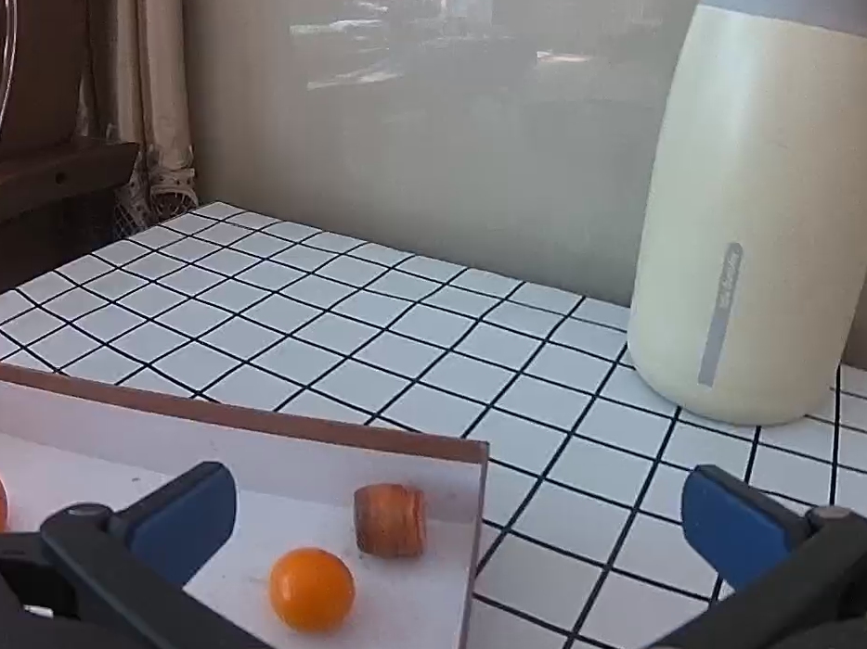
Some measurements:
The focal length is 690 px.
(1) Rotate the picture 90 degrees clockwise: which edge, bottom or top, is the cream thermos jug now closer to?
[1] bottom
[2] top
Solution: 1
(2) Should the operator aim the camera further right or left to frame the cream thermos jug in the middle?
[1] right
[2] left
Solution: 1
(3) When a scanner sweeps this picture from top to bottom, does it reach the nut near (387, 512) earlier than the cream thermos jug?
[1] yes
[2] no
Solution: 2
